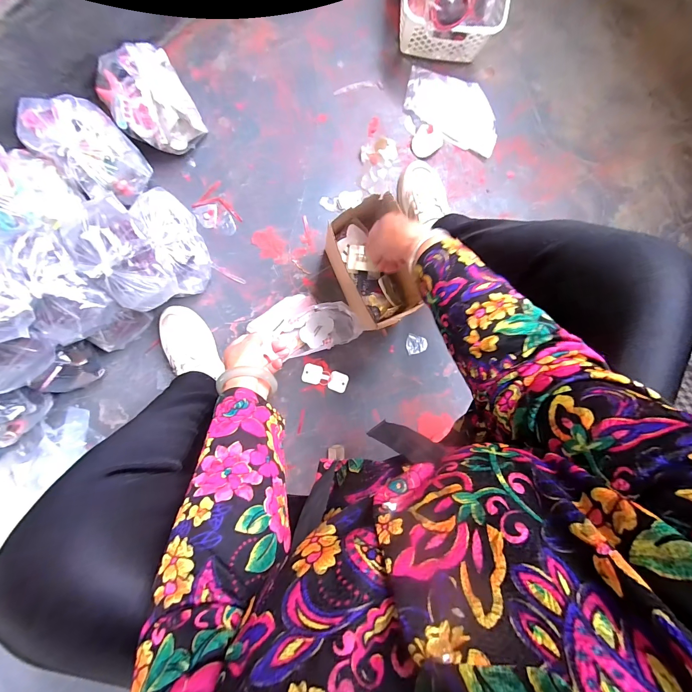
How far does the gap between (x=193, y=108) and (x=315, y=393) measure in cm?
60.9

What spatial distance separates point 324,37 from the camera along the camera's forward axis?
2.164 ft

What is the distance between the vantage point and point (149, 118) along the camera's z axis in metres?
0.58

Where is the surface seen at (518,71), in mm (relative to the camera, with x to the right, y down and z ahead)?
(374, -596, 705)

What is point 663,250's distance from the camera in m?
0.28

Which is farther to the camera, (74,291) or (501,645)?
(74,291)

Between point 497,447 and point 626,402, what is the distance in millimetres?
81

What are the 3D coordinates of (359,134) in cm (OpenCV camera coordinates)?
(2.9, -44.4, 68.3)

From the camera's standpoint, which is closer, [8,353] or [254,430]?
[254,430]

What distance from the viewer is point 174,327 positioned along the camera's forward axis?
63.5 cm

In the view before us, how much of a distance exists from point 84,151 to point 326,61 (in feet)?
1.61

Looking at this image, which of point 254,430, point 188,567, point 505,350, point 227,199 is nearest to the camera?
point 188,567

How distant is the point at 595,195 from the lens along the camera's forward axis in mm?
737

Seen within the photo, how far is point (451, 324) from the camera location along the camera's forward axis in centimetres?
34.5

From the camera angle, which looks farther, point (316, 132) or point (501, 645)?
point (316, 132)

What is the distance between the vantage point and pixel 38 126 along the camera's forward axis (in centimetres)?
52.7

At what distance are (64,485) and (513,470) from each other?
1.254 feet

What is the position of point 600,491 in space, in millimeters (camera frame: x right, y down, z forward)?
(127, 73, 163)

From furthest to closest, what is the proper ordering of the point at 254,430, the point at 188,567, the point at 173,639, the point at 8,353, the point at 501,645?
1. the point at 8,353
2. the point at 254,430
3. the point at 188,567
4. the point at 173,639
5. the point at 501,645

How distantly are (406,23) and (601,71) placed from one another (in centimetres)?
47.1

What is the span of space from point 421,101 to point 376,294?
0.43 m

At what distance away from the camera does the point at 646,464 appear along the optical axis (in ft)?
0.52

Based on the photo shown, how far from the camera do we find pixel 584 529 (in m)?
0.15
